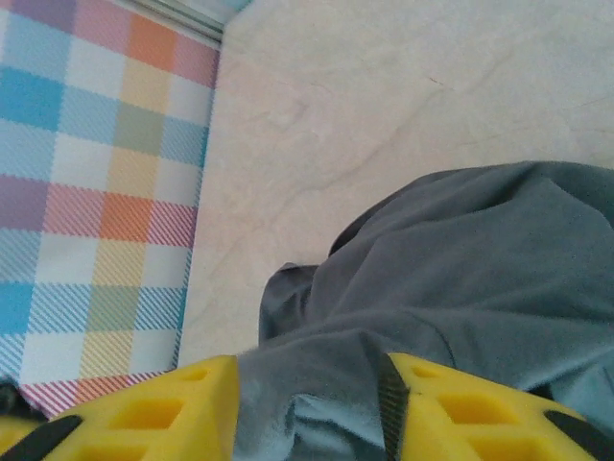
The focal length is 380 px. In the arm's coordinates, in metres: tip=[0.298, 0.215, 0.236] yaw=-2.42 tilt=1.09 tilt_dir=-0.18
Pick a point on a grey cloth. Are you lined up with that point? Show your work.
Grey cloth: pixel (478, 271)
Where the gripper would land if lowered straight down: (508, 362)
Offset right in the picture ≈ -0.021 m
Offset up in the picture ≈ 0.047 m
Picture right, in the arm's axes = (cos(yaw), sin(yaw)) = (cos(-2.42), sin(-2.42)) = (-0.751, -0.661)
Picture up, in the arm's axes = (-sin(yaw), cos(yaw)) = (0.661, -0.751)
Move = offset right · picture right + offset up · picture up = -0.021 · (-0.751, -0.661) + 0.047 · (0.661, -0.751) = (0.047, -0.021) m
New position = tip + move = (0.298, 0.215) + (0.047, -0.021) = (0.345, 0.194) m
Distance to move = √(0.047² + (-0.021)²) = 0.051 m
Lined up (within 0.02 m)? 0.051 ≥ 0.02, so no
